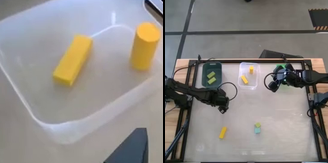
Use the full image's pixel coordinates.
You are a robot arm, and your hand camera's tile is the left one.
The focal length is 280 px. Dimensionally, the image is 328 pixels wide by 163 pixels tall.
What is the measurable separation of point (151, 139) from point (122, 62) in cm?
11.3

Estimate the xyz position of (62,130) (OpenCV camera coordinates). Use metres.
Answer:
(-0.017, 0.050, 0.289)

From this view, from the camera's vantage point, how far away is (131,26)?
0.404 metres

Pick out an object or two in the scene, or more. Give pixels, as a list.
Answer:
- clear bin [93, 55]

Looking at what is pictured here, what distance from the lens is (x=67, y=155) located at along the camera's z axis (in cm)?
32.2

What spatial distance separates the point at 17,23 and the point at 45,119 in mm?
113

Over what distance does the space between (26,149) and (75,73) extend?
106 mm

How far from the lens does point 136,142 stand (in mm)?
88

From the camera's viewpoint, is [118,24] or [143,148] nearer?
[143,148]

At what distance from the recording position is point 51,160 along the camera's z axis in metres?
0.320

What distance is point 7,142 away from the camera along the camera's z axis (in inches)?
13.16

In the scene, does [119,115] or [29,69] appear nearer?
[119,115]

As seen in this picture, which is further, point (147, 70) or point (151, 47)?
point (147, 70)

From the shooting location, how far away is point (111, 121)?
340 millimetres

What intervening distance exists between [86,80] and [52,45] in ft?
0.213

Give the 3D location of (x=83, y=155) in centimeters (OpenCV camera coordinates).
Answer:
(0.3, 8.4, 32.1)

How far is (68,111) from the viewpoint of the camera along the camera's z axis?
0.350m

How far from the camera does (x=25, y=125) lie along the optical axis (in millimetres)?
344
